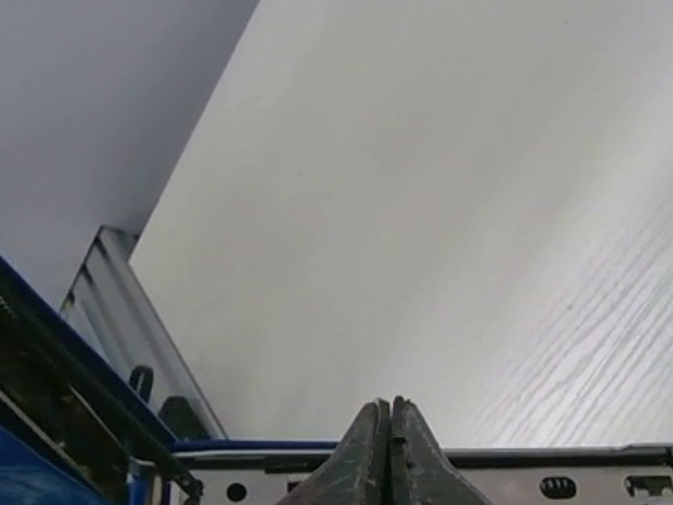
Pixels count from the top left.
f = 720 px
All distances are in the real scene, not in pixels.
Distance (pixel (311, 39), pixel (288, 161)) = 8.4 cm.
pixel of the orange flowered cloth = Orange flowered cloth not visible.
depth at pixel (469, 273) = 34.9 cm.
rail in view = Yes.
